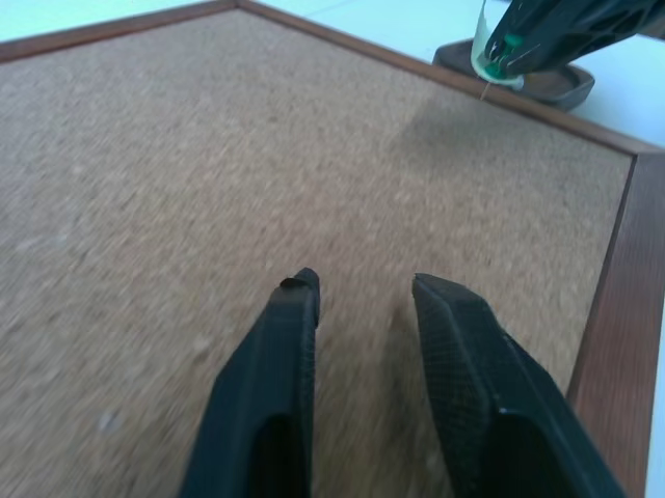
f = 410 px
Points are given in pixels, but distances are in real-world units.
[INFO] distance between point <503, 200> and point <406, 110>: 7.3 cm
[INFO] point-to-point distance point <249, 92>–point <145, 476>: 16.7 cm
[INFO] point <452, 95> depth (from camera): 22.2 cm
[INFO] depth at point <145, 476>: 7.8 cm
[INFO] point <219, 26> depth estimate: 25.7 cm
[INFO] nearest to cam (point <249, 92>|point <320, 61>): point <249, 92>
